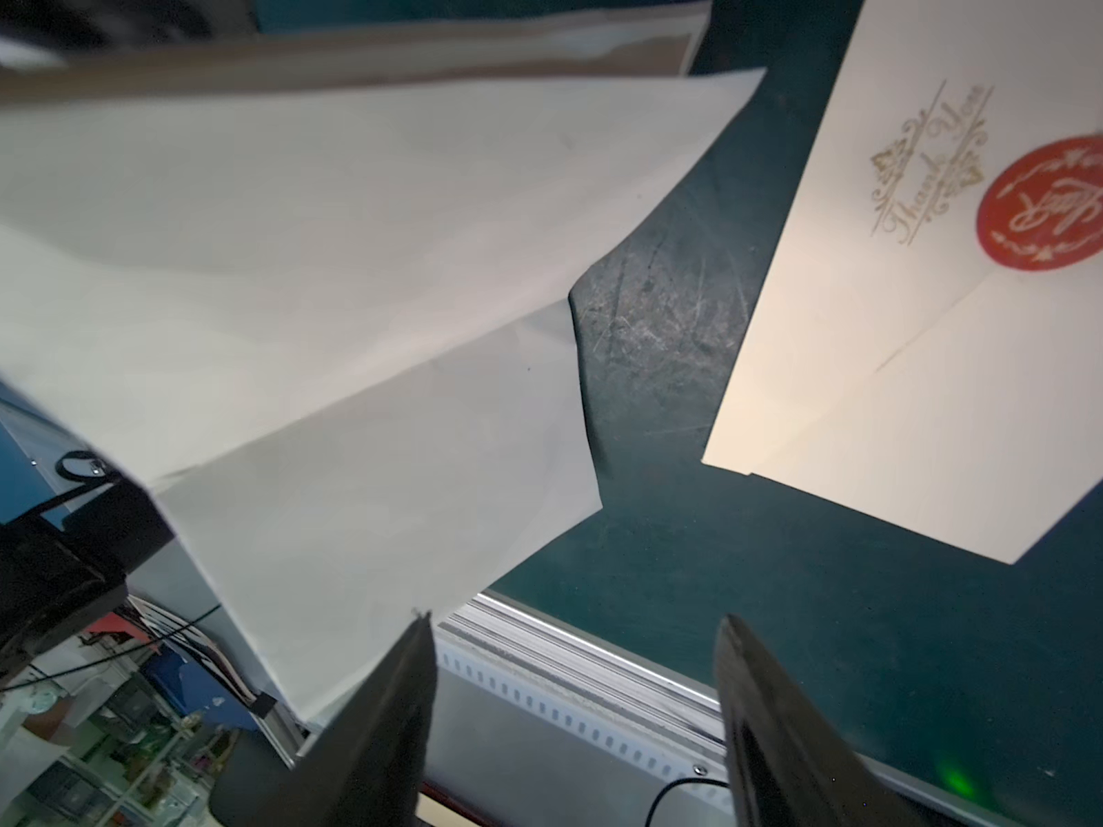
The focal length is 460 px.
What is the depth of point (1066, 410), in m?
0.136
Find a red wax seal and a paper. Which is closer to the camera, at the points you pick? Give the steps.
Red wax seal: pixel (1064, 199), depth: about 11.4 cm
Paper: pixel (972, 440), depth: about 15.0 cm
Depths: 11.4 < 15.0
Closer: red wax seal
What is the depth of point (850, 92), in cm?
11.9
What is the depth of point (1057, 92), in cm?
10.6
